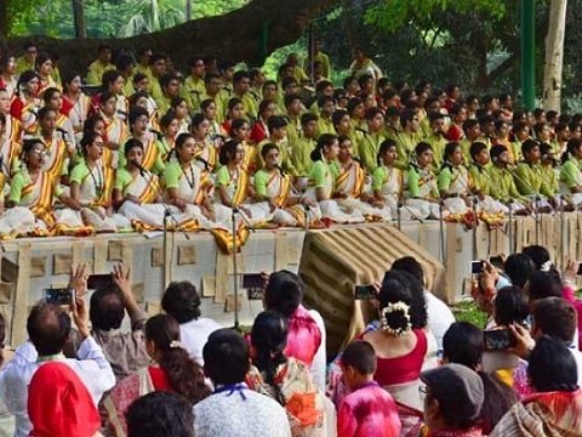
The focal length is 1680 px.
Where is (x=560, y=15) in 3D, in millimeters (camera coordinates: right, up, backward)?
(3990, 3004, -24895)

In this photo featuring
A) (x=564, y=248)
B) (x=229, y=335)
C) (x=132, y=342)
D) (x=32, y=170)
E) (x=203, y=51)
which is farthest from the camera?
(x=203, y=51)

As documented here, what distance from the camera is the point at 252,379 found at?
7214mm

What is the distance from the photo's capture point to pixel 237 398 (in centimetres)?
657

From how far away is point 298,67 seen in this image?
2455 cm

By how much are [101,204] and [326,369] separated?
21.3 ft

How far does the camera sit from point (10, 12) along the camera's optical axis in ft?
83.4

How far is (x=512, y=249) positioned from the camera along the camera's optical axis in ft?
58.8

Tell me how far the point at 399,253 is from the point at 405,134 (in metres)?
6.66

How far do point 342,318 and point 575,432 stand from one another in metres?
5.50

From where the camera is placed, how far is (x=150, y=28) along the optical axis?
159 ft

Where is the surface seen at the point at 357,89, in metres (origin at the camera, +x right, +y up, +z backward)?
(0.90, 1.75, -22.83)

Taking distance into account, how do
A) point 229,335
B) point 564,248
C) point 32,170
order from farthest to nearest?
point 564,248 > point 32,170 > point 229,335

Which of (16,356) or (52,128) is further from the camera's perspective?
(52,128)

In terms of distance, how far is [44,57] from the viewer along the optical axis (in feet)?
66.3

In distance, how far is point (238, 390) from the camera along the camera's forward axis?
21.7 feet

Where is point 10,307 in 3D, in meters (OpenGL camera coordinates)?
(-2.25, -0.71, -13.47)

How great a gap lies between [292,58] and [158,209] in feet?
29.6

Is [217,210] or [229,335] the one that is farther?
[217,210]

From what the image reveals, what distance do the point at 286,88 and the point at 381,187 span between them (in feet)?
14.0

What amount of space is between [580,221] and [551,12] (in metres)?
6.87

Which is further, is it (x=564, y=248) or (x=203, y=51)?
(x=203, y=51)

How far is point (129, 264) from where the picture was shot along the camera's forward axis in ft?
47.2
